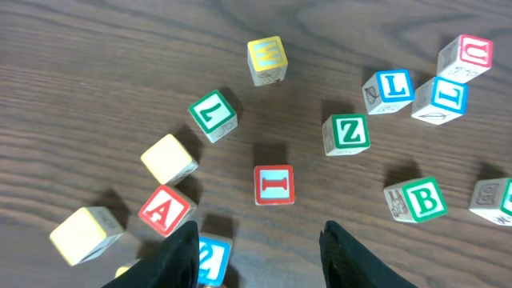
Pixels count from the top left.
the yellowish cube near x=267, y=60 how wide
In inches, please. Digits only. 1.3
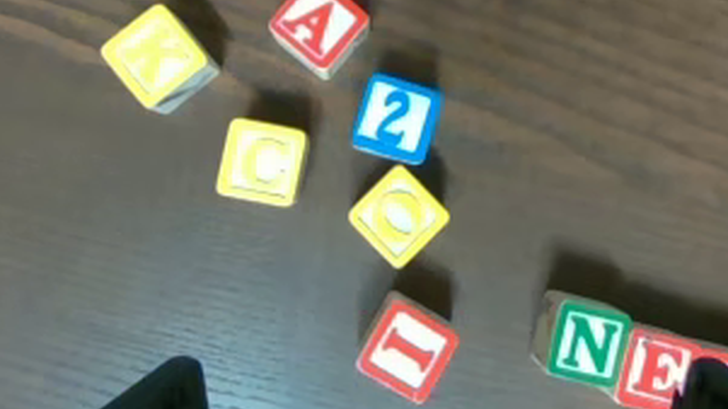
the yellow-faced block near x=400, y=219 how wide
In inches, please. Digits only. 1.2
